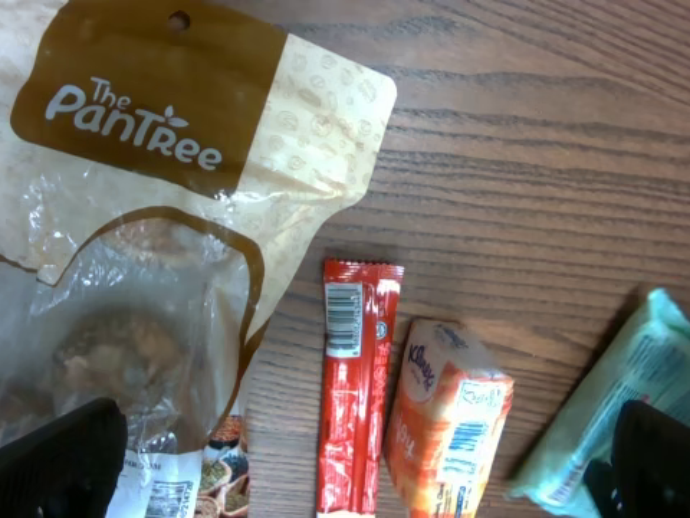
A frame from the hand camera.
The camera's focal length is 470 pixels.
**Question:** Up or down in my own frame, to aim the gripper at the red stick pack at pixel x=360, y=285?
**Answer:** down

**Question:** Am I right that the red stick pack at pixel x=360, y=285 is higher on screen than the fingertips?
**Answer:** yes

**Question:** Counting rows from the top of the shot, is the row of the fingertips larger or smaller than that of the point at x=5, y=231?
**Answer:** larger

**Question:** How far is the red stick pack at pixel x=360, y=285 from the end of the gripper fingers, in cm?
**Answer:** 10.3 centimeters

